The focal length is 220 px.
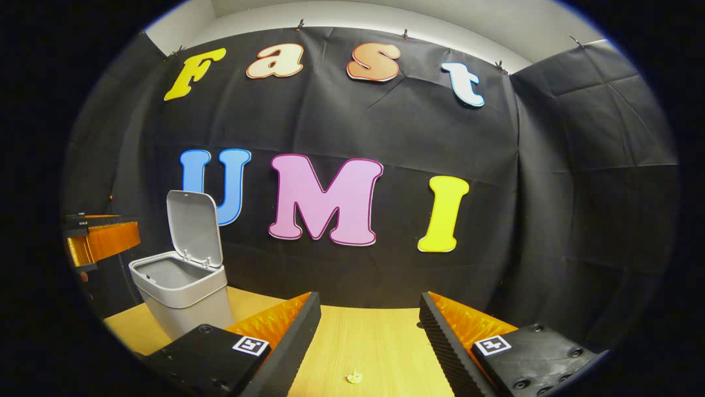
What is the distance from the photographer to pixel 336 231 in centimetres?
63.9

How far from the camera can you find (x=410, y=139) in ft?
2.051

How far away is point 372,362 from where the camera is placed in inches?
14.61

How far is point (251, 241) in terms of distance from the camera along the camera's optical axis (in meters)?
0.648

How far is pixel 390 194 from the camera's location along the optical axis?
2.081ft

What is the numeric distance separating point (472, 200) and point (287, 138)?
26.27 inches

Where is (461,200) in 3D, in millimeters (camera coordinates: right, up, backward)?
(377, -4, -649)

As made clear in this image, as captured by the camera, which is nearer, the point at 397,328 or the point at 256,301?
the point at 397,328

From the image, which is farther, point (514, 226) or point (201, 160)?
point (514, 226)

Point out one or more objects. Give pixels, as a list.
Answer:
- garbage bin [180, 291]

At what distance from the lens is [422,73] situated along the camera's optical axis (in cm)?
61.7

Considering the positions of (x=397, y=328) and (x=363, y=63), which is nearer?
(x=397, y=328)

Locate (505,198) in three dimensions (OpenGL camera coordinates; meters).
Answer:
(0.595, 0.005, -0.654)

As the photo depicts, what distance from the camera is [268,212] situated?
63.2 centimetres

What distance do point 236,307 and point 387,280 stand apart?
0.561m

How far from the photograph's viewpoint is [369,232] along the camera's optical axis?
643 millimetres

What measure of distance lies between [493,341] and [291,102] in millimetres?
748

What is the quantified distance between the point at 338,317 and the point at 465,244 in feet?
1.794
